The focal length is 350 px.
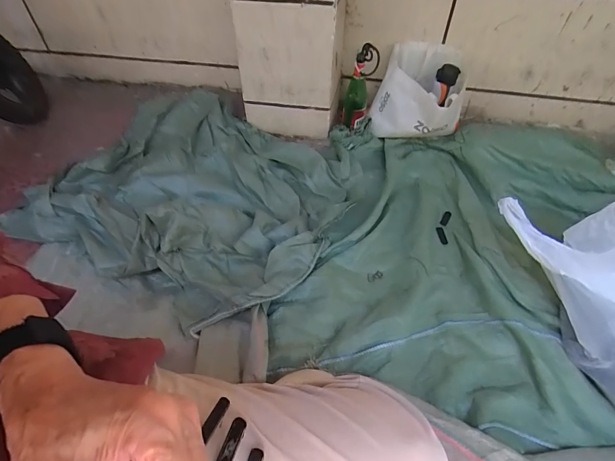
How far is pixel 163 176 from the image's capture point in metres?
0.977

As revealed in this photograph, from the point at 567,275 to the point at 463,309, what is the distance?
210mm

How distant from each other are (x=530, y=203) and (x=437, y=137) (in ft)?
1.134

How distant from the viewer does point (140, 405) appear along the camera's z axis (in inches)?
7.07

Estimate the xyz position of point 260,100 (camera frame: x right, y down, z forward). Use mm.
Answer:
(-142, -395, 1074)

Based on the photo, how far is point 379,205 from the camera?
0.961m

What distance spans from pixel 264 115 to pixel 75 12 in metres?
0.666

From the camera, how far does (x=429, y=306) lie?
79.4 cm

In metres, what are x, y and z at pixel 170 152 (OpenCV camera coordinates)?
(-0.399, -0.227, 1.036)

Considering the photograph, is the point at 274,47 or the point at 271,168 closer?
the point at 274,47

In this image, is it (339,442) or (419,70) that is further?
(419,70)

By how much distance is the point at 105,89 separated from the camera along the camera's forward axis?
49.85 inches

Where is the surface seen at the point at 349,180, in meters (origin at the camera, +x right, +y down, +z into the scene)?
(0.121, -0.143, 1.012)

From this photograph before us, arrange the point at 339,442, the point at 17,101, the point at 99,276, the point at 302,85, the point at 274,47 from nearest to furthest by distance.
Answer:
the point at 339,442 → the point at 99,276 → the point at 274,47 → the point at 302,85 → the point at 17,101

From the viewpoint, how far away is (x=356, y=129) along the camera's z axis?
110.8 centimetres

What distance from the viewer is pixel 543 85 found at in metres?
1.201

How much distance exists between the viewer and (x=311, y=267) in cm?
82.4

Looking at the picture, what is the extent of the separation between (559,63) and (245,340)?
1.297 metres

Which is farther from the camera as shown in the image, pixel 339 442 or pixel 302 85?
pixel 302 85

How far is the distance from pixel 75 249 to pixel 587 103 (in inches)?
63.83

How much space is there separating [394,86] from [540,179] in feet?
1.595

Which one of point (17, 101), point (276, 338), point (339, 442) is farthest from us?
point (17, 101)

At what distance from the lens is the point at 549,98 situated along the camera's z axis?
120.9cm
